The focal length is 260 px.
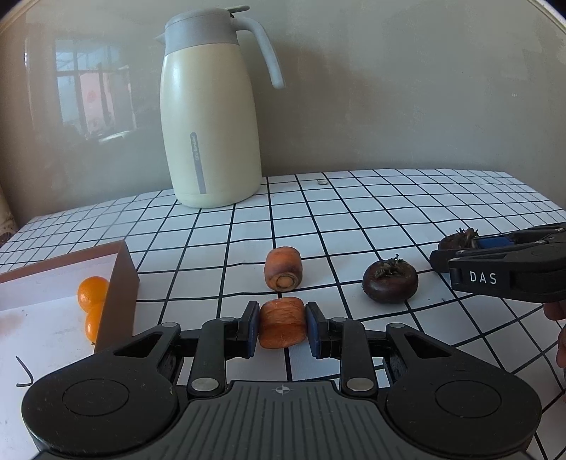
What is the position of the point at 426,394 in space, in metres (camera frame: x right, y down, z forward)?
(0.036, 0.038, 0.051)

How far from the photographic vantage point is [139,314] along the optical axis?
0.621 feet

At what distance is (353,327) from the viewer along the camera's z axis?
0.094 m

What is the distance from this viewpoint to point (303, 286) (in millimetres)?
210

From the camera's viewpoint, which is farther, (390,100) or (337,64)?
(390,100)

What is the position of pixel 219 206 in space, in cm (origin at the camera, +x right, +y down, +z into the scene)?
(-8.3, -5.0, 34.3)

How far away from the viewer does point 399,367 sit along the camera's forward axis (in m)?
0.071

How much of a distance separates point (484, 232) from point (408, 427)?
0.309 m

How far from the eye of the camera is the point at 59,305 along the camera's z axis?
18.5 cm

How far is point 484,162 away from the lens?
18.25 inches

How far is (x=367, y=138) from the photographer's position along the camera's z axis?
0.434m

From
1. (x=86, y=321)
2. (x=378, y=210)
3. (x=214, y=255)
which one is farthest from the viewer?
(x=378, y=210)

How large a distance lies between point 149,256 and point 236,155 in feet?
0.533

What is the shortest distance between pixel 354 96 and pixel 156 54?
1.156 ft

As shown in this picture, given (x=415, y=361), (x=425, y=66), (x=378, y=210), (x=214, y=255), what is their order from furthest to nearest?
(x=425, y=66) → (x=378, y=210) → (x=214, y=255) → (x=415, y=361)

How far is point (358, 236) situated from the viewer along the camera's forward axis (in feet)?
0.873

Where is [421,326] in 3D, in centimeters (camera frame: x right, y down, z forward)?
(9.8, 5.8, 16.3)

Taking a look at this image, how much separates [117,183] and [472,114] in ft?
2.453

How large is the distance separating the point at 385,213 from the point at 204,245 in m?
0.213

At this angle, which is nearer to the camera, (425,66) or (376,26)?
(376,26)

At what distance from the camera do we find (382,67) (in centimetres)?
36.6

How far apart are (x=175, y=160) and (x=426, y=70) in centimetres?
46.8

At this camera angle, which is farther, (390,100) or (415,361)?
(390,100)
